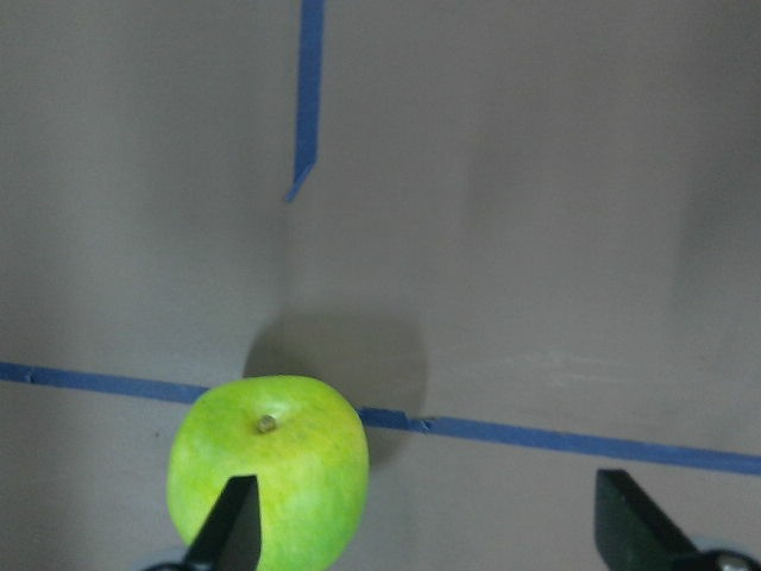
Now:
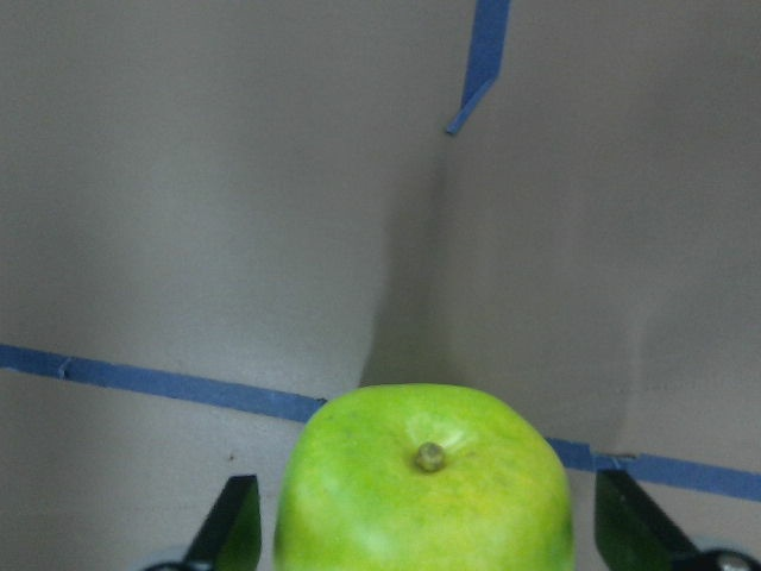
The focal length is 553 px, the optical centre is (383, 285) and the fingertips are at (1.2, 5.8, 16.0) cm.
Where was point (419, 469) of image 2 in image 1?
[256, 431]
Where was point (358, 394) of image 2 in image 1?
[227, 385]
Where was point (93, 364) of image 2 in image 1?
[51, 371]
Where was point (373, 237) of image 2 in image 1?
[242, 274]
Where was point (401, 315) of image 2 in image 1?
[266, 328]
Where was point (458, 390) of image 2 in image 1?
[296, 379]
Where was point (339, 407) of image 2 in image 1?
[211, 394]
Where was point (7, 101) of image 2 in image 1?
out of view
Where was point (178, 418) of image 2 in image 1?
[117, 407]
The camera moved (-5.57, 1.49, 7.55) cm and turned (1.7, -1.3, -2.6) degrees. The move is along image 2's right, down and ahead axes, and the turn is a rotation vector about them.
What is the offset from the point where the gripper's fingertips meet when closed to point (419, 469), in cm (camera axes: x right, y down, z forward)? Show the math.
Match in image 1: (256, 431)
Lens distortion: small
With the camera's turn undone = (256, 431) rotated by (-1.7, 1.3, 2.6) degrees = (261, 442)
Parallax in x = 261 - 419 = -158 px
Pixels from centre = 261 - 383 = -122 px
Depth = (focal length · move right - pixels from centre · move ahead) / parallax = (553 · (-5.57) - (-122) · 7.55) / (-158) = (-3080.21 - (-921.1)) / (-158) = -2159.11 / (-158) = 13.7 cm
Right of the camera = (x - centre x) · depth / focal length = (419 - 383) · 13.7 / 553 = 0.9 cm
Down from the camera = (y - centre y) · depth / focal length = (469 - 285) · 13.7 / 553 = 4.6 cm
Offset = (right, down, depth) - fingertips = (0.9, 4.6, 13.7) - (1.2, 5.8, 16.0) = (-0.3, -1.2, -2.3) cm
Between the fingers? maybe
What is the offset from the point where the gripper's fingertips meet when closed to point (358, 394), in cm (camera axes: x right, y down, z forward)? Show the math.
Match in image 1: (227, 385)
Lens distortion: small
With the camera's turn undone = (227, 385) rotated by (-1.7, 1.3, 2.6) degrees = (235, 394)
Parallax in x = 235 - 358 = -123 px
Pixels from centre = 235 - 383 = -148 px
Depth = (focal length · move right - pixels from centre · move ahead) / parallax = (553 · (-5.57) - (-148) · 7.55) / (-123) = (-3080.21 - (-1117.4)) / (-123) = -1962.81 / (-123) = 16.0 cm
Right of the camera = (x - centre x) · depth / focal length = (358 - 383) · 16.0 / 553 = -0.7 cm
Down from the camera = (y - centre y) · depth / focal length = (394 - 285) · 16.0 / 553 = 3.2 cm
Offset = (right, down, depth) - fingertips = (-0.7, 3.2, 16.0) - (1.2, 5.8, 16.0) = (-1.9, -2.6, 0.0) cm
Between the fingers? no
